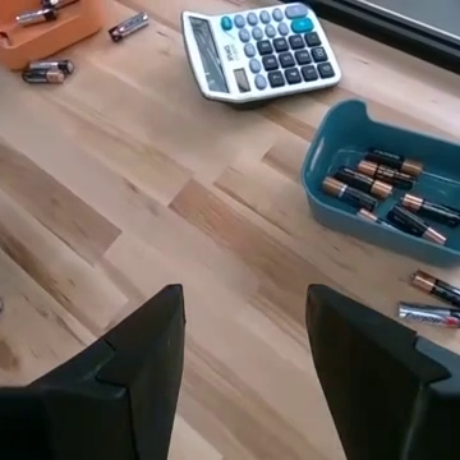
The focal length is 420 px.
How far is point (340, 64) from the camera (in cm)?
43.2
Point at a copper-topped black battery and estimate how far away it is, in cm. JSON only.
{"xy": [355, 179], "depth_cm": 36.5}
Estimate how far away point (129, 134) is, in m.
0.443
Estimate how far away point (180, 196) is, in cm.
40.6
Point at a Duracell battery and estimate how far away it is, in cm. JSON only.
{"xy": [427, 283], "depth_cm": 32.9}
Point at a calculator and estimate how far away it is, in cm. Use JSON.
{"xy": [260, 50], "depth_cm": 42.3}
